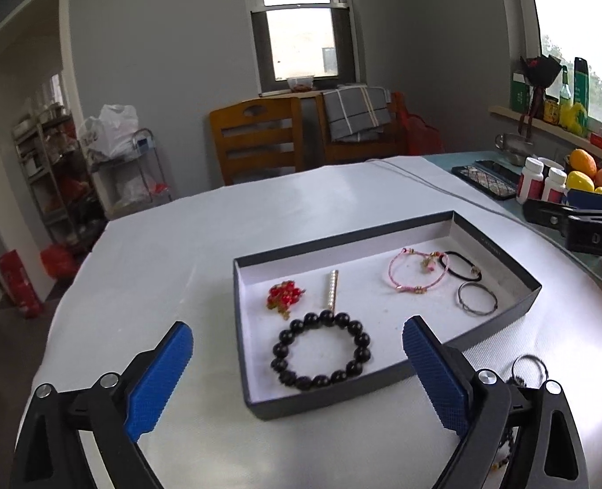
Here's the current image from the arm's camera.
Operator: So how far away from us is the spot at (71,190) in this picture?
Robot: around 63.5 inches
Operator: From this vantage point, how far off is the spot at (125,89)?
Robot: around 35.8 inches
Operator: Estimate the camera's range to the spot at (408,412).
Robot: around 6.6 inches
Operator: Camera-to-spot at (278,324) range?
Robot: around 10.2 inches
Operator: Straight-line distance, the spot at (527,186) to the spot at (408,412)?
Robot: around 18.5 inches
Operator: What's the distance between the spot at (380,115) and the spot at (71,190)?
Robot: around 91.2 inches
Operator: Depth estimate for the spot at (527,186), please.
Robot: around 14.7 inches
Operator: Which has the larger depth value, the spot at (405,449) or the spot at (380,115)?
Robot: the spot at (380,115)
